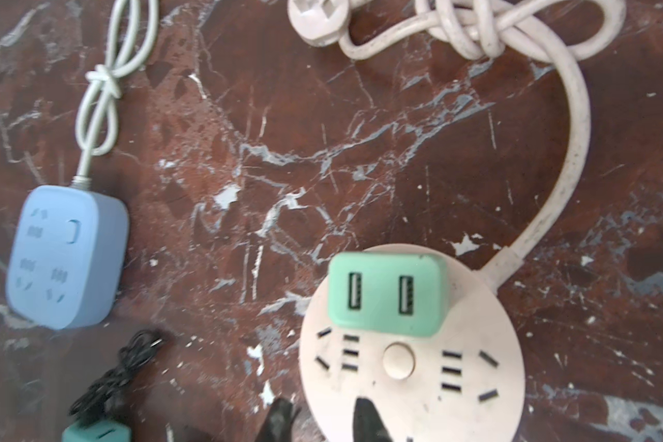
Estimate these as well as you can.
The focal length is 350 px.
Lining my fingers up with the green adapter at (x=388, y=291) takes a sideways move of 2.6 centimetres to the right.
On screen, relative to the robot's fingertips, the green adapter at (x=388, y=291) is higher.
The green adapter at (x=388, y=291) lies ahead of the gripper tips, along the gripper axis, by 3.5 centimetres.
